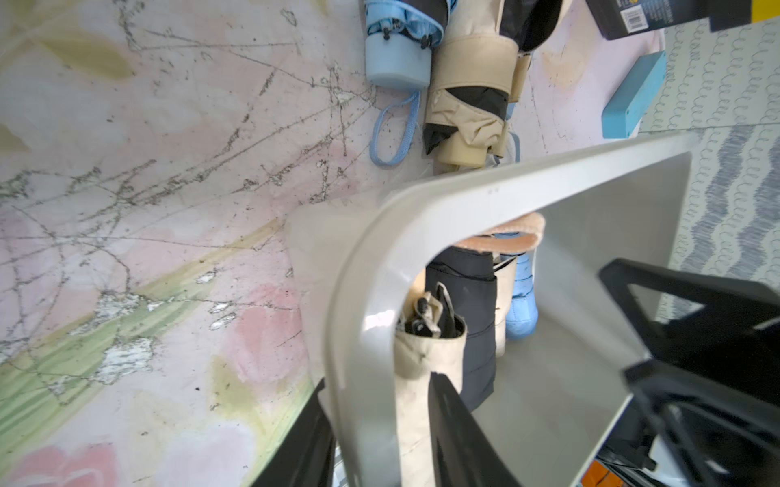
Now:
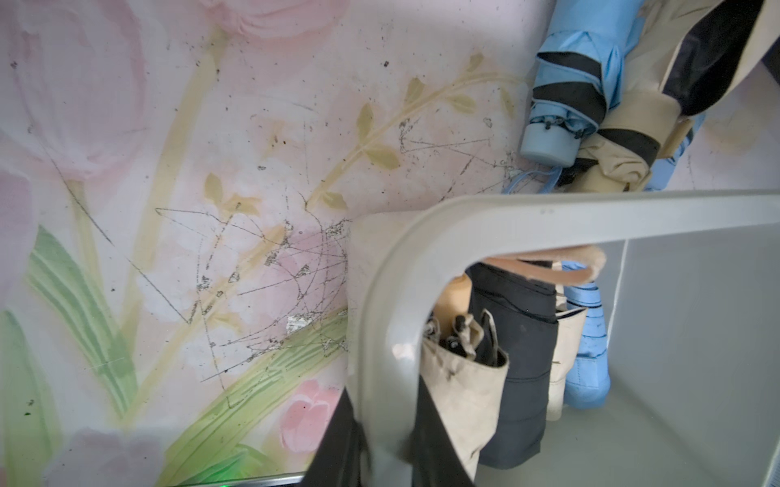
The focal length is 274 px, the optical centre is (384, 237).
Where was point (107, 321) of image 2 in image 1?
out of view
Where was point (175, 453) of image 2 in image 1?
out of view
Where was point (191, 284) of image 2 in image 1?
out of view
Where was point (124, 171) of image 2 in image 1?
out of view
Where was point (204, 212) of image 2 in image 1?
out of view
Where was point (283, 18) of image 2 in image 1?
out of view
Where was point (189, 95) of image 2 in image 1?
out of view
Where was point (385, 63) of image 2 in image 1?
out of view
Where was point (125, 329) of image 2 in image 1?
out of view
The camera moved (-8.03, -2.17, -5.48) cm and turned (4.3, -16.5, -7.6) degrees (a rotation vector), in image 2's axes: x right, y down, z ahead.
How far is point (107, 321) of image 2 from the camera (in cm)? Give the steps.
In image 1: out of view, so can't triangulate
Depth ≈ 18.4 cm
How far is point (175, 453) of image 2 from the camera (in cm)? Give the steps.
In image 1: out of view, so can't triangulate
Depth ≈ 21.4 cm
